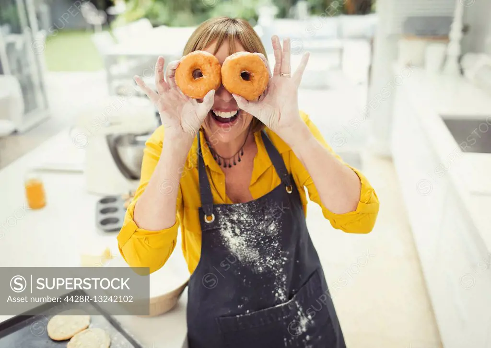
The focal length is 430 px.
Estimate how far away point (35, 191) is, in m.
1.651
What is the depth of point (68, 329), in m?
1.035
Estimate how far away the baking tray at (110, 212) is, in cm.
158.1
